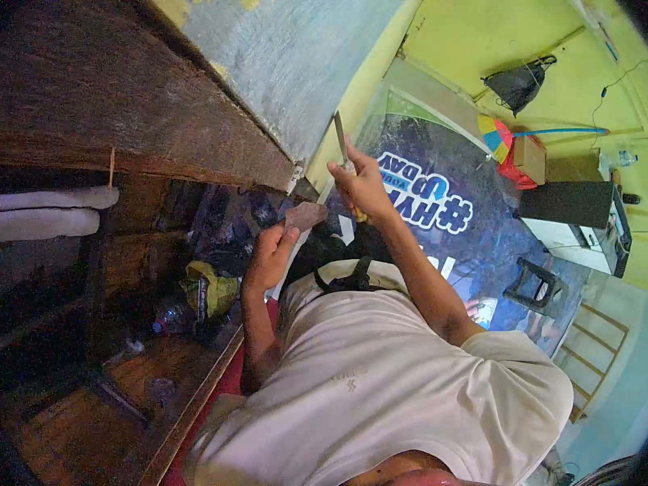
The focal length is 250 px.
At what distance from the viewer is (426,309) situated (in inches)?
15.88

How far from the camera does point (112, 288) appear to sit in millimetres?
1147

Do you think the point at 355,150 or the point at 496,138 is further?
the point at 496,138

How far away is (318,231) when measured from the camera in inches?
58.29

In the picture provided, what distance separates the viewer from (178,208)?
1315 mm

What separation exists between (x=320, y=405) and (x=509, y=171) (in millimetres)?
2020

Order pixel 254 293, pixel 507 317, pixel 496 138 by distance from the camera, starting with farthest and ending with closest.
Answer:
pixel 507 317 → pixel 496 138 → pixel 254 293

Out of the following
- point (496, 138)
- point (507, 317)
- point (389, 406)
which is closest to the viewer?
point (389, 406)

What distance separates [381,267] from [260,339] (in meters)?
0.29

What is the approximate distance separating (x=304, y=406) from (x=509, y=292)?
86.71 inches

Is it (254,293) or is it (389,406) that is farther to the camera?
(254,293)

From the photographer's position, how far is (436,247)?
158.6 cm

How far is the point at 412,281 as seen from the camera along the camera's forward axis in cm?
40.6

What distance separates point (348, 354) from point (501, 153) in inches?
76.81

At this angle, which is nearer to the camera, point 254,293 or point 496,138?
point 254,293

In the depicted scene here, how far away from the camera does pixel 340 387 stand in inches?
8.37

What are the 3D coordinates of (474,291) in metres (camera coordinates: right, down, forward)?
(1.187, 0.382, 1.677)

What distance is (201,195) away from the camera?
139.9 cm

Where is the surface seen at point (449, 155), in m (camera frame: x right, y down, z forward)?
(0.875, -0.602, 1.492)

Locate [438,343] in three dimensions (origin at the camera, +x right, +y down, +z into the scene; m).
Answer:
(0.131, 0.115, 0.246)

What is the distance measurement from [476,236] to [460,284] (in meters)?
0.39

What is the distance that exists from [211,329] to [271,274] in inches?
45.16

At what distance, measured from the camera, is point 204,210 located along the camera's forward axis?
1.40 m
